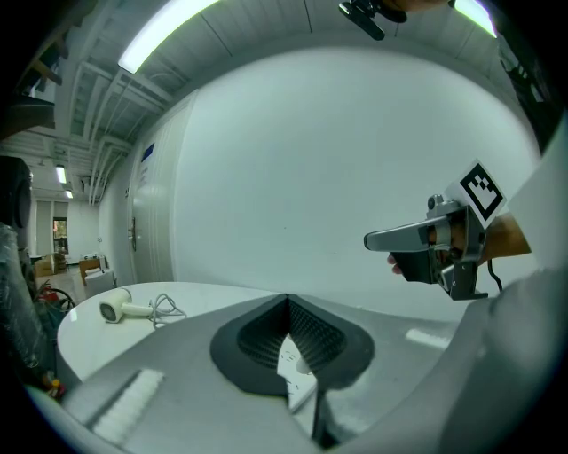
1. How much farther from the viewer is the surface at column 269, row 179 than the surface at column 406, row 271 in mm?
348
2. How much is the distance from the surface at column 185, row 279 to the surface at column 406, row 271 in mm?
907
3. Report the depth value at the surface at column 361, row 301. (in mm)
407
